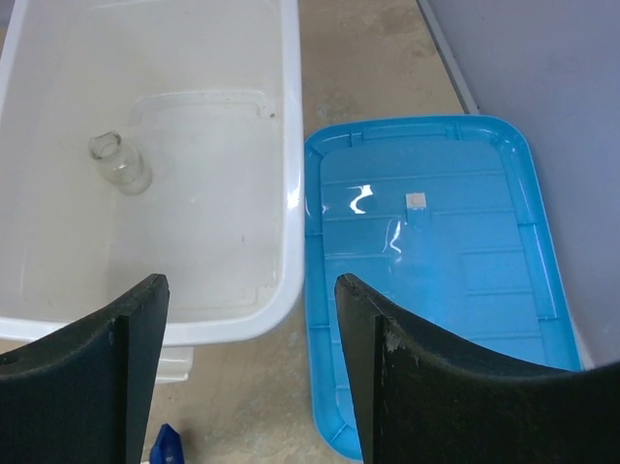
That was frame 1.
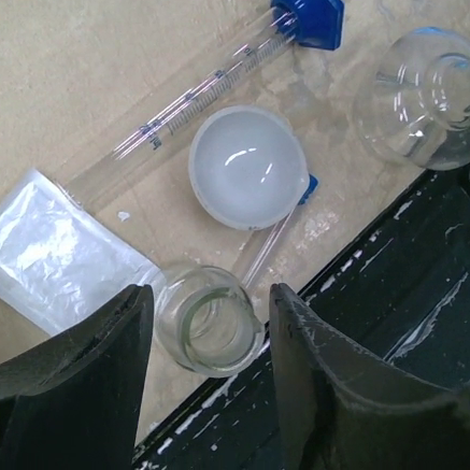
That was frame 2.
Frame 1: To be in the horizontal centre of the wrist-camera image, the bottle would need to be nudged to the right.
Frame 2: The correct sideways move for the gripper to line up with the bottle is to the right.
